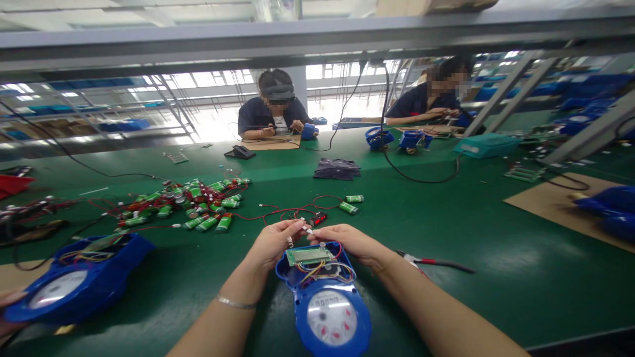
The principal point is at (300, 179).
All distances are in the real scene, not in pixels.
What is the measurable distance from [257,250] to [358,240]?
6.55 inches

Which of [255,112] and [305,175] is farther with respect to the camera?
[255,112]

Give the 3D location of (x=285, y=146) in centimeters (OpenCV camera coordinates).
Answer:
(-8.4, -24.7, 90.5)

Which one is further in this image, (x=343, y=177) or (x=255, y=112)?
(x=255, y=112)

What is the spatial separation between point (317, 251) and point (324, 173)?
397 millimetres

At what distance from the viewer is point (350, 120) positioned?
6.509ft

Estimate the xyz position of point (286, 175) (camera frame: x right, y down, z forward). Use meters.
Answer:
(-0.055, -0.018, 0.640)

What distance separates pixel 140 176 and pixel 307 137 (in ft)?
2.776

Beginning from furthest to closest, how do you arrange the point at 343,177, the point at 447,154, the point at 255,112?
1. the point at 255,112
2. the point at 447,154
3. the point at 343,177

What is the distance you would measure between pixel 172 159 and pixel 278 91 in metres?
0.718

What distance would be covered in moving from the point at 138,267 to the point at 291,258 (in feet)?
1.174

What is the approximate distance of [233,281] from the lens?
23.5 cm

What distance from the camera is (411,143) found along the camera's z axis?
70.4 centimetres

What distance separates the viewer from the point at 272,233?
0.965 ft

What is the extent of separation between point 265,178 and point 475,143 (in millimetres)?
881

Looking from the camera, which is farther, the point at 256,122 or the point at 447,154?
the point at 256,122

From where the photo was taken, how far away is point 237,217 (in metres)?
0.431

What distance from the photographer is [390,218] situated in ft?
1.315

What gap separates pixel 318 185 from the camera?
55.6 centimetres

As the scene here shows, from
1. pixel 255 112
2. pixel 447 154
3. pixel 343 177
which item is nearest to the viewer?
pixel 343 177

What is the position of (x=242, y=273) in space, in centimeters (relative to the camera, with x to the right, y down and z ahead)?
(-8.8, 19.0, 23.9)

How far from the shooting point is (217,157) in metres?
0.851

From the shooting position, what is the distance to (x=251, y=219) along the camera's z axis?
0.427 m
